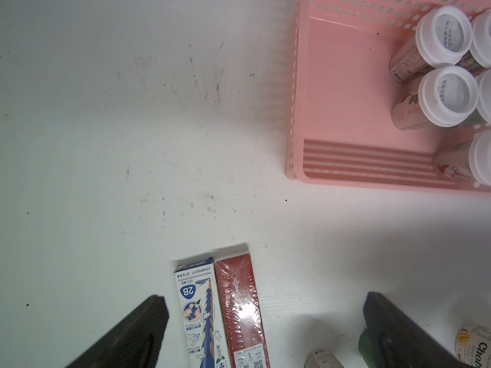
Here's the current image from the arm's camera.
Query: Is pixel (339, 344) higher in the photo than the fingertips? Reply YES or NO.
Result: NO.
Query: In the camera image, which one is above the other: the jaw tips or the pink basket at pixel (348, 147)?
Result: In the camera image, the pink basket at pixel (348, 147) is above the jaw tips.
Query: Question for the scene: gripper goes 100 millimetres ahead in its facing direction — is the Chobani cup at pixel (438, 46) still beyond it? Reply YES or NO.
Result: YES
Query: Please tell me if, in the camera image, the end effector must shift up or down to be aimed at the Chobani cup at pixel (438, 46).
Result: Should be up.
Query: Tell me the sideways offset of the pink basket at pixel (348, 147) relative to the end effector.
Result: Maybe 126 millimetres to the right.
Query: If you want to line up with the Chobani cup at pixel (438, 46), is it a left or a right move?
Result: I'm going with right.
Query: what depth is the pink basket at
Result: About 323 millimetres.
